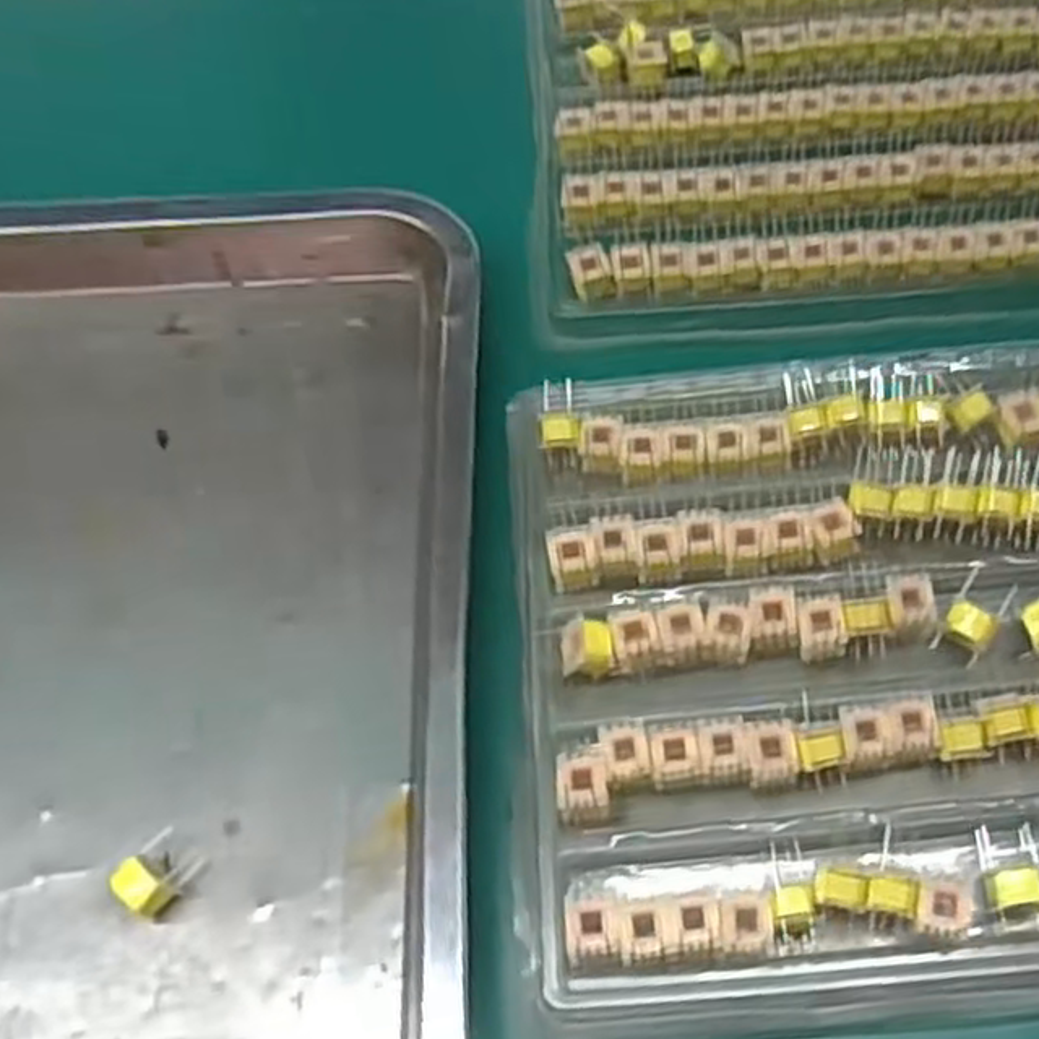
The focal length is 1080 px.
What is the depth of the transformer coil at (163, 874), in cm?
31.0
